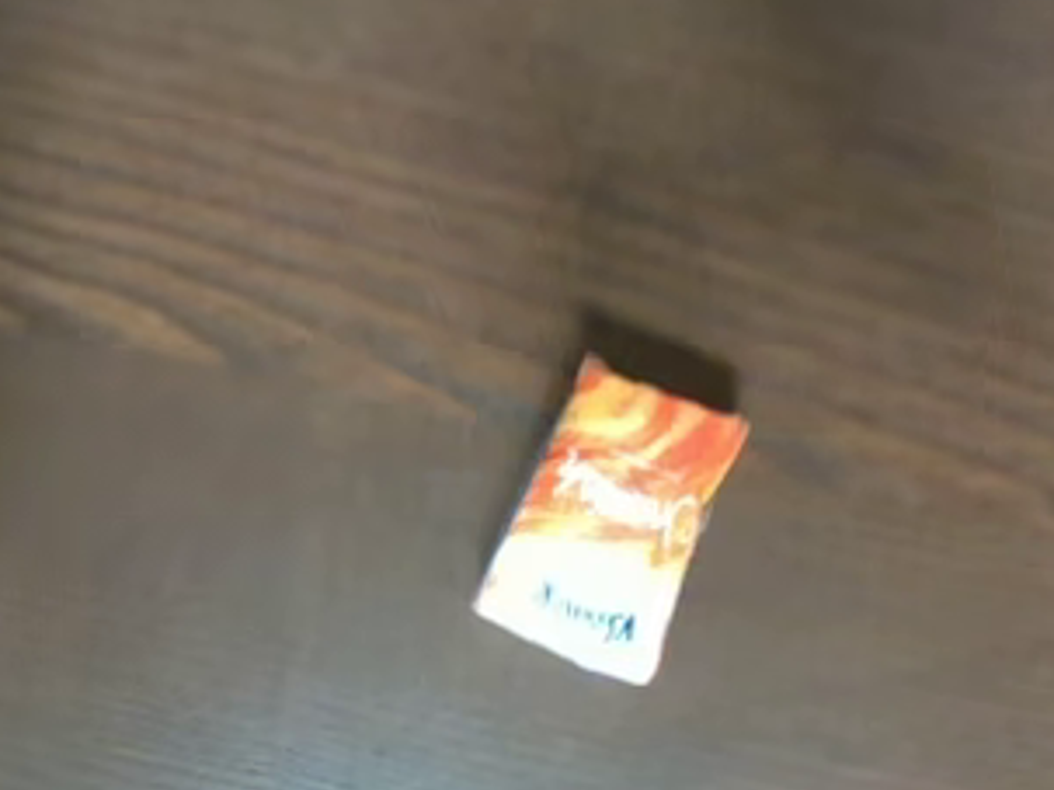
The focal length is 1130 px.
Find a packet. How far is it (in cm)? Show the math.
Position in the image: (638, 461)
Edge pixels: (558, 652), (668, 393)
Size in the image = sqrt((668 - 558)^2 + (652 - 393)^2) = 281 px
Physical size: about 7.3 cm
Depth = focal length * physical size / size in the image = 1130 * 7.3 / 281 = 29.4 cm
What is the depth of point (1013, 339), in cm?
32.6
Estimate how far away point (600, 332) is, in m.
0.326
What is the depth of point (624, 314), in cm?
32.6
